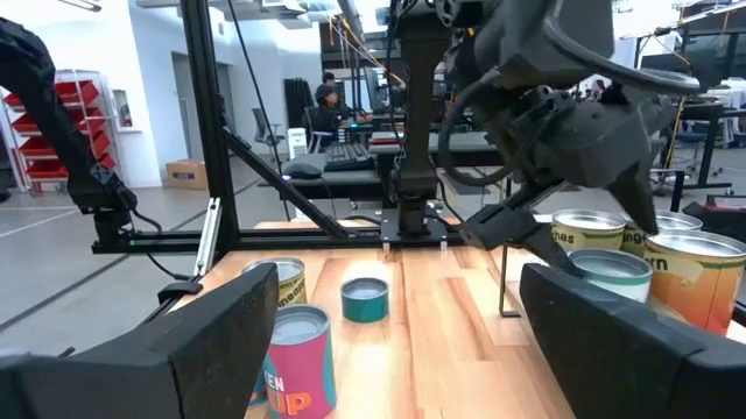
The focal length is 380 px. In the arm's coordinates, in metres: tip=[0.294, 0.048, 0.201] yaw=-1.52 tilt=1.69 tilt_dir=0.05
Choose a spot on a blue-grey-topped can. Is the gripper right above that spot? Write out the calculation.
Blue-grey-topped can: pixel (609, 268)
Spot straight below the gripper: below the picture
Offset right in the picture ≈ 0.191 m
Offset up in the picture ≈ 0.196 m
Picture right, in the arm's axes = (cos(yaw), sin(yaw)) = (cos(-1.52), sin(-1.52)) = (0.051, -0.999)
Picture up, in the arm's axes = (-sin(yaw), cos(yaw)) = (0.999, 0.051)
Move = offset right × picture right + offset up × picture up = 0.191 × (0.051, -0.999) + 0.196 × (0.999, 0.051) = (0.206, -0.181) m
Target = tip + move = (0.294, 0.048) + (0.206, -0.181) = (0.500, -0.133) m
Distance to move = √(0.206² + (-0.181)²) = 0.274 m
Lined up (within 0.02 m)? 0.274 ≥ 0.02, so no
